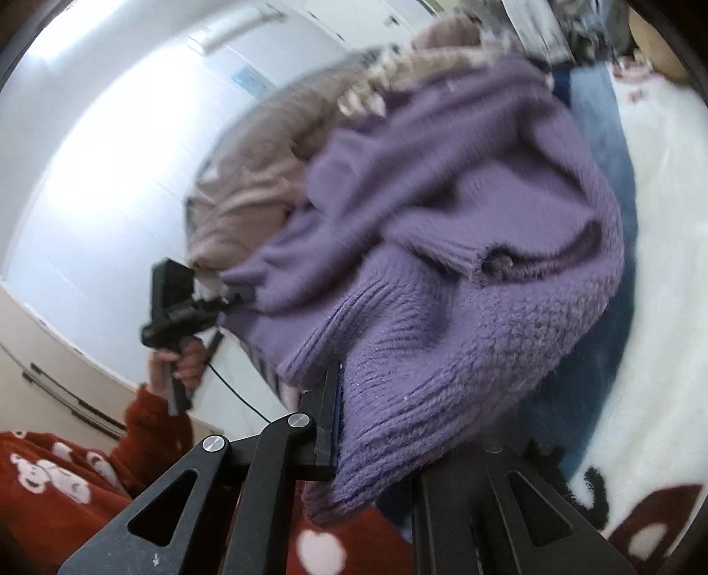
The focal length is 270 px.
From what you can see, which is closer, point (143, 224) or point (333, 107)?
point (333, 107)

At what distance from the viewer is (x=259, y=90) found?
6.746 feet

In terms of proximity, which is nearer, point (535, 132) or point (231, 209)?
point (535, 132)

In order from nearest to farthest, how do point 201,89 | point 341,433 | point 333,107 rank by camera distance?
1. point 341,433
2. point 333,107
3. point 201,89

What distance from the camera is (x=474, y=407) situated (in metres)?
0.073

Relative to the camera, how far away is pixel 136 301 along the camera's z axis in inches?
73.00

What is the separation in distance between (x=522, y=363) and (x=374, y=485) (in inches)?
2.35

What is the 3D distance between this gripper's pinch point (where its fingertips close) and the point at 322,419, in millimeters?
46

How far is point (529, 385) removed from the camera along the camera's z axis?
0.244 feet

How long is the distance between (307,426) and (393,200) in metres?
0.156

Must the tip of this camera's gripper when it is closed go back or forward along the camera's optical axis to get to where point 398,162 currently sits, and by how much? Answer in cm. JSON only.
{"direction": "forward", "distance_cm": 5.3}

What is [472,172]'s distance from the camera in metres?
0.152

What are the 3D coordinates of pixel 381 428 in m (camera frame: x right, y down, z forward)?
(0.010, 0.038, 0.073)

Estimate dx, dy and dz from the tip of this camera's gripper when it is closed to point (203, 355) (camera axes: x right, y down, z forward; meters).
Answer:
(-0.206, 0.043, 0.215)

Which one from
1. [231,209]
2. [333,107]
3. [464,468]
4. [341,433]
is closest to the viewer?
[464,468]

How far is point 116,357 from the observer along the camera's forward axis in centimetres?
177.6

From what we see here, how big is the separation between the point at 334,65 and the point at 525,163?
31.22 inches

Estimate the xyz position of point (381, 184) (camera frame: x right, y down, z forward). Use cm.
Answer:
(2.6, -8.8, 19.4)

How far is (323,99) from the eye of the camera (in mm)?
594

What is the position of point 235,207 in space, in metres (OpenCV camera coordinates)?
(-0.233, -0.192, 0.509)

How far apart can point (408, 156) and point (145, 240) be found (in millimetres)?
2455

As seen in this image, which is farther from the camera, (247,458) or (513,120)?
(513,120)

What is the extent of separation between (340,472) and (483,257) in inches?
3.88

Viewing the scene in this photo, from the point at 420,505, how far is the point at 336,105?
841mm

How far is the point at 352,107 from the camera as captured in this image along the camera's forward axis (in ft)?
1.492

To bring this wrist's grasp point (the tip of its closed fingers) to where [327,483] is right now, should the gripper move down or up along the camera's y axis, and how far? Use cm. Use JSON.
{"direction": "down", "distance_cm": 2.1}

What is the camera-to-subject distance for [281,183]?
0.549 m
